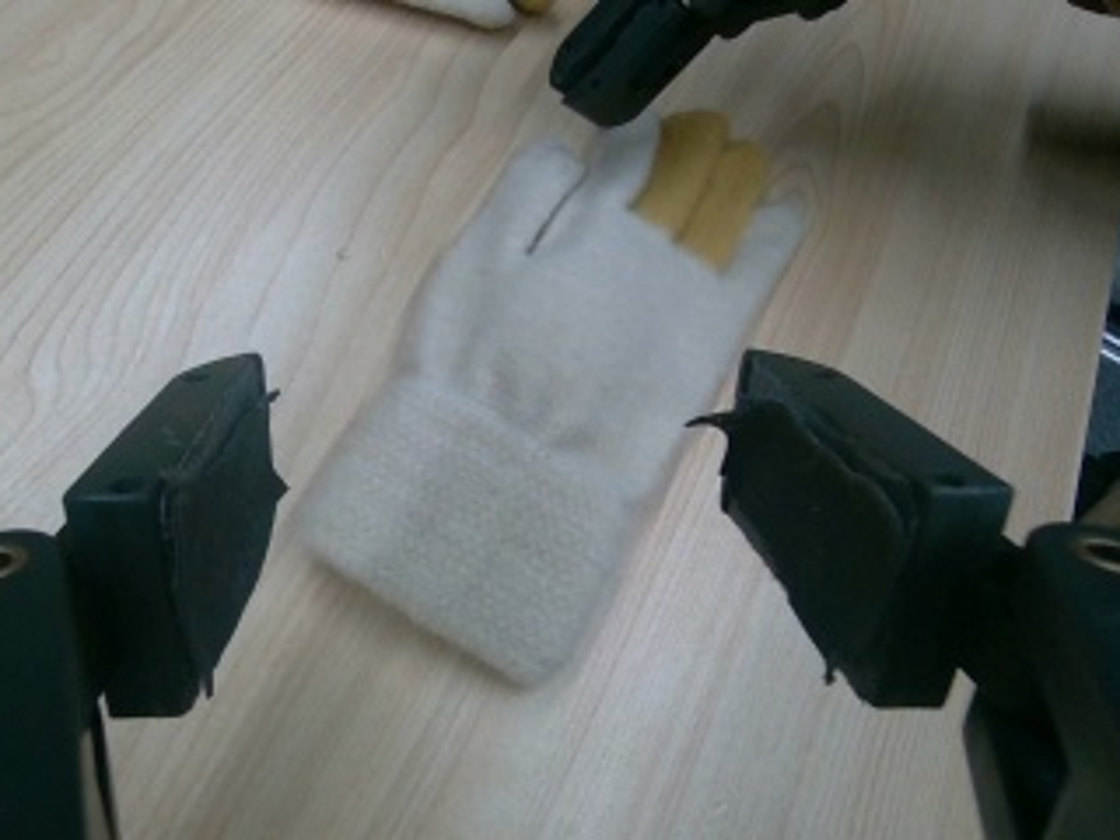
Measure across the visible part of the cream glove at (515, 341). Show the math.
True span ≈ 8.5 cm
Edges: (425, 291), (682, 435)
Span in the image = √((682 - 425)² + (435 - 291)²) = 295 px
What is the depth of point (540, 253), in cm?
22.8
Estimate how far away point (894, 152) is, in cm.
28.9
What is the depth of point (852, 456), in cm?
7.9
